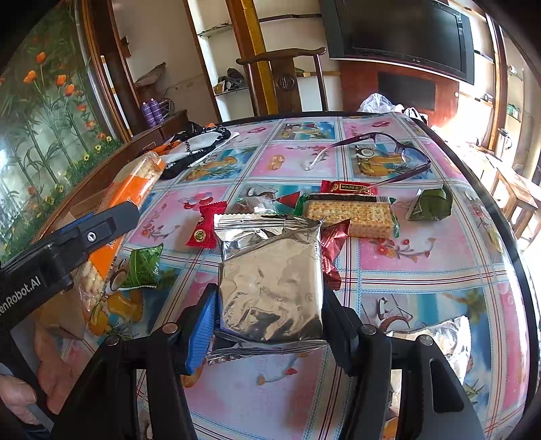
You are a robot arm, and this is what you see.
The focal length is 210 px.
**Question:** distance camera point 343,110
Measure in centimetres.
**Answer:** approximately 128.7 centimetres

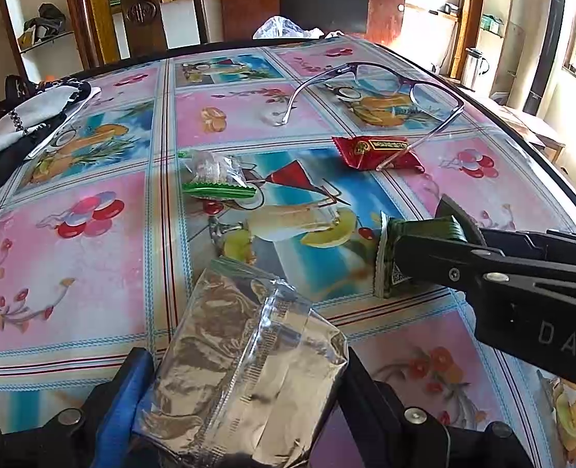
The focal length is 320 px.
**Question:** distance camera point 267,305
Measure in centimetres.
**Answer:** approximately 11.3 centimetres

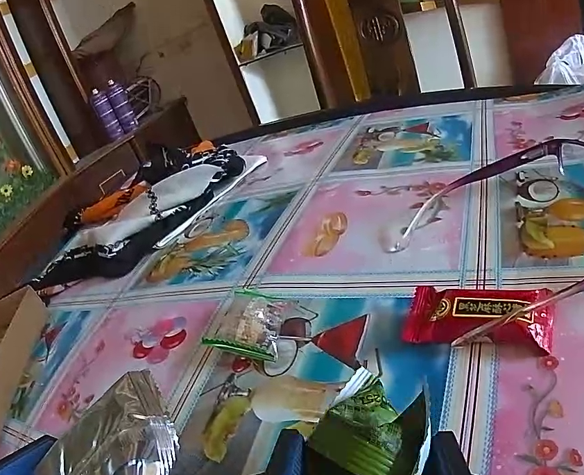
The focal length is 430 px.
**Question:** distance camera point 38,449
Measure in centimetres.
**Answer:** approximately 14.9 centimetres

